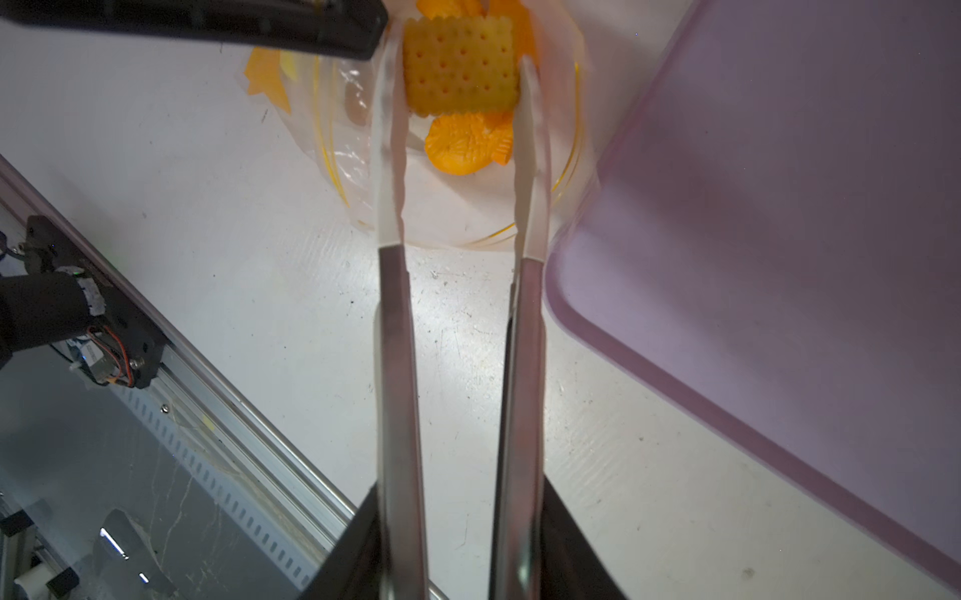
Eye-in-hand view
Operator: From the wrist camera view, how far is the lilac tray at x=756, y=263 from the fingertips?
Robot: That's about 6.8 inches.
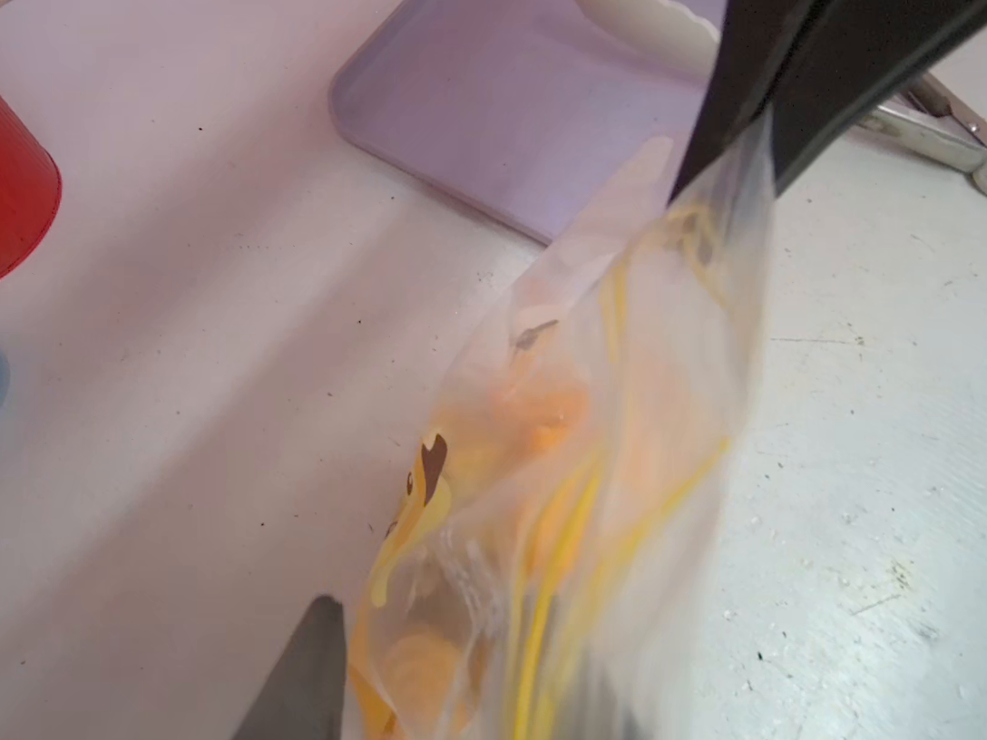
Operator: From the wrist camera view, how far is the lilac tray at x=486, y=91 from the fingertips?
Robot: That's about 12.3 inches.
